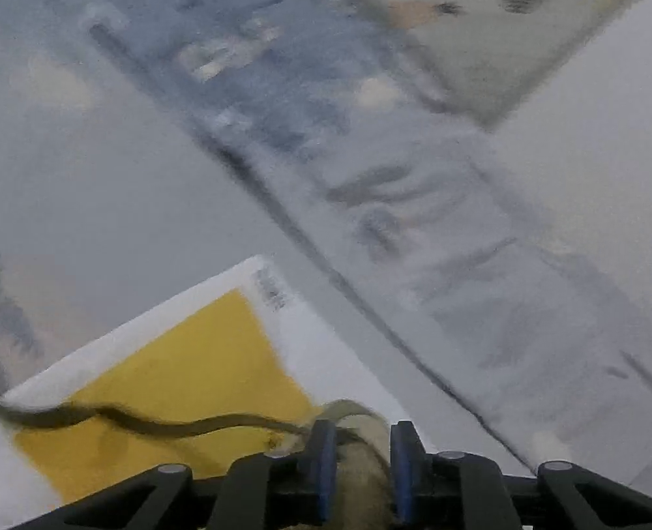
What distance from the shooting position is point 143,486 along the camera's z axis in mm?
84

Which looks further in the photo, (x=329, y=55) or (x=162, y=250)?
(x=329, y=55)

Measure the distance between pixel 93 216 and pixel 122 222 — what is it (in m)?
0.024

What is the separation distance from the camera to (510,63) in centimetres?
112.6

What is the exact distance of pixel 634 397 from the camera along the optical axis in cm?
80.8

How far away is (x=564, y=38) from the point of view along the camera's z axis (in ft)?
3.549

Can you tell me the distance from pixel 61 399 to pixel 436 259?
25.21 inches

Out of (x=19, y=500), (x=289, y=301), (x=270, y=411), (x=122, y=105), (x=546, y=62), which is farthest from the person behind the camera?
(x=546, y=62)

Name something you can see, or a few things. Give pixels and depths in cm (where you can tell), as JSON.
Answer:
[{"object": "dark lace", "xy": [11, 412]}, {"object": "tan shoe", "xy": [350, 500]}, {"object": "grey-blue bed sheet", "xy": [109, 210], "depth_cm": 30.7}]

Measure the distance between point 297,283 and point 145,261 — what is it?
0.180 meters

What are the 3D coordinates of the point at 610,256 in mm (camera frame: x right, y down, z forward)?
(820, -41, 1243)

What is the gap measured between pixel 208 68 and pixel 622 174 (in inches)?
44.25

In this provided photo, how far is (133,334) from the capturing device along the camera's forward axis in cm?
21.8

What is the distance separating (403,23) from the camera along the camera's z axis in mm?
1128

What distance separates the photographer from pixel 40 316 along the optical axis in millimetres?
207

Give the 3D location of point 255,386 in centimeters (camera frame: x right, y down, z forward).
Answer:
(-4.3, 7.2, 28.4)

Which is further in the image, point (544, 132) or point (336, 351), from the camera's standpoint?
point (544, 132)

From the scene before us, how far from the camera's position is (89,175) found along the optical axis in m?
0.314
